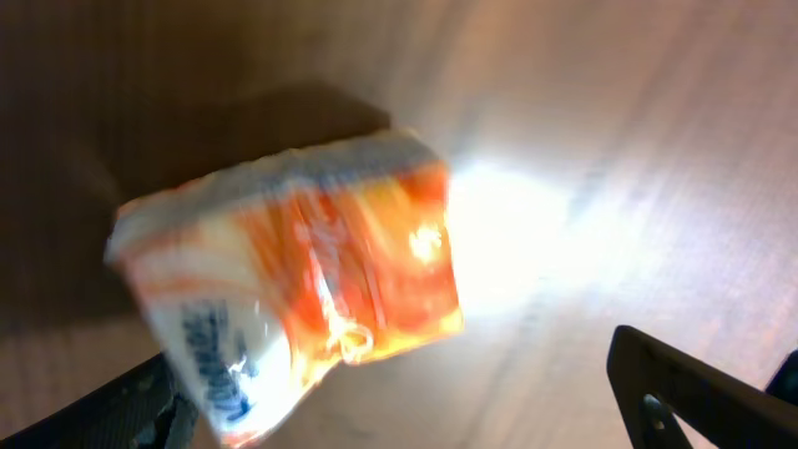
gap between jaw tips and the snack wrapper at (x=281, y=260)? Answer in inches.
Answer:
1.6
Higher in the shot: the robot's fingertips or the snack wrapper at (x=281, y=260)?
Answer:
the snack wrapper at (x=281, y=260)
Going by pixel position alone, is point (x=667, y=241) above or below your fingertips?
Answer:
above
